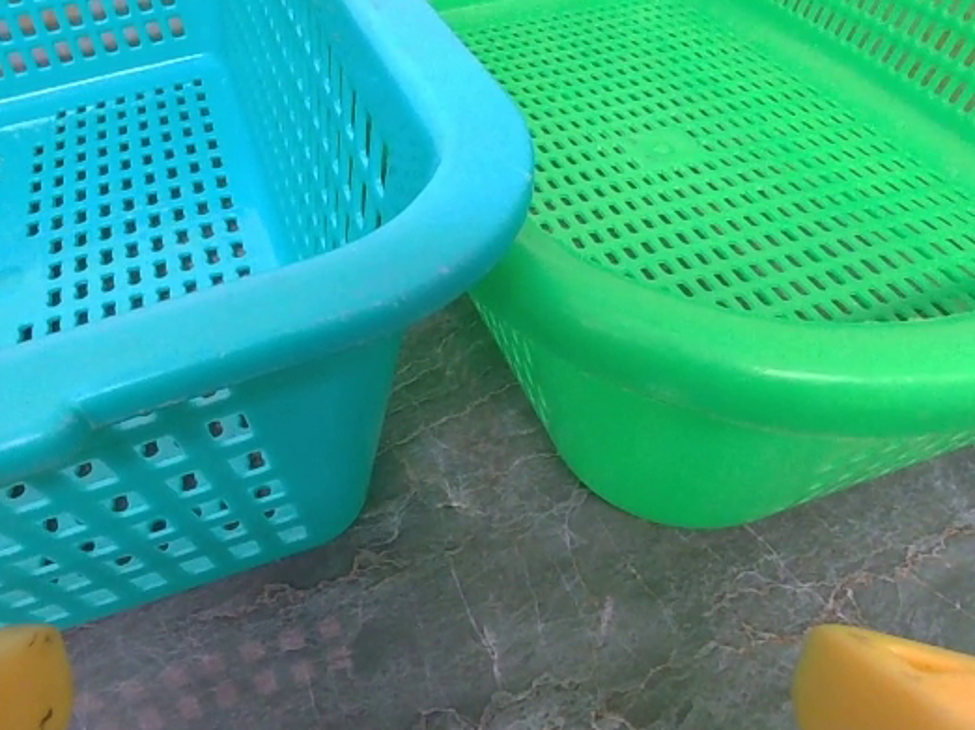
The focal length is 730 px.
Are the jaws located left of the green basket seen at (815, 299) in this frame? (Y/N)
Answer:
Y
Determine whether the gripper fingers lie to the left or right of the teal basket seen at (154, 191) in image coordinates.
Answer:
right
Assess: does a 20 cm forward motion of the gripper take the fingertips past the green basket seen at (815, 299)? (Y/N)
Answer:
Y
